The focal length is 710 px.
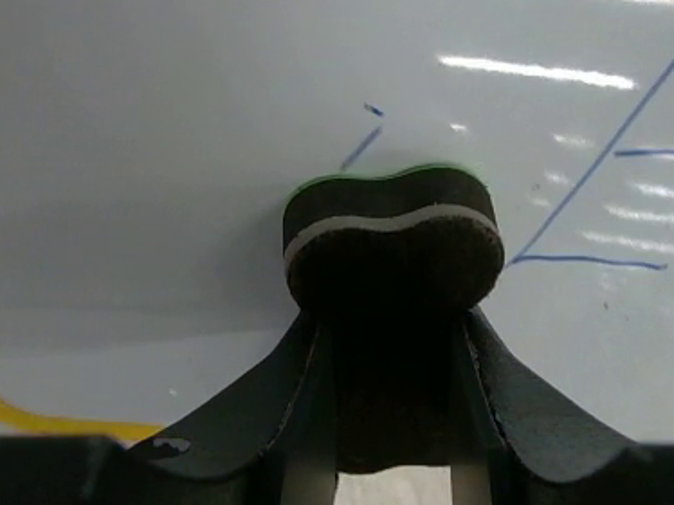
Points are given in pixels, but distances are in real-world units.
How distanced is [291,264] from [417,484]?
0.399 feet

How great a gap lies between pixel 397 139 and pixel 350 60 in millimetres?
18

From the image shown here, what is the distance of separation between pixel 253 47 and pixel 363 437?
0.263 feet

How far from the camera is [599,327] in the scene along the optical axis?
0.157 m

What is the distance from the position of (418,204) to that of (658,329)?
0.076 metres

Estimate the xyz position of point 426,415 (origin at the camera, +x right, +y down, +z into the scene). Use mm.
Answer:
(18, 34, 145)

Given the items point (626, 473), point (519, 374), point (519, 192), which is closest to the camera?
point (626, 473)

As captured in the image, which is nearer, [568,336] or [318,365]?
[318,365]

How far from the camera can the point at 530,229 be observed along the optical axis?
0.142m

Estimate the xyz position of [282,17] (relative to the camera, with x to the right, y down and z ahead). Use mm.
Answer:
(-9, -39, 117)

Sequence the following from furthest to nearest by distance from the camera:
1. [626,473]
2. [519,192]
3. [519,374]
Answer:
[519,192]
[519,374]
[626,473]

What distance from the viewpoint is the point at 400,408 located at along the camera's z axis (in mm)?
143

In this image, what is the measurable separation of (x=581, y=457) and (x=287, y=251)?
0.069 m

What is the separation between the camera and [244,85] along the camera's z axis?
12.1 cm

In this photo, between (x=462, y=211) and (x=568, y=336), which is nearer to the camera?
(x=462, y=211)

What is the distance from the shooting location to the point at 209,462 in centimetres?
7.2

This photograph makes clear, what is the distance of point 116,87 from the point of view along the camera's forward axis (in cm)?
12.6

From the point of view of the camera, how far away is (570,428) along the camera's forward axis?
0.269 feet

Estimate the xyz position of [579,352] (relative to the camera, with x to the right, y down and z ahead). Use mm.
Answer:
(57, 24, 162)

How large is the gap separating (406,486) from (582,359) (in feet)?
0.264

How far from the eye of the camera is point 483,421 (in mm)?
86

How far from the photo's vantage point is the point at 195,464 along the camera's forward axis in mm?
71
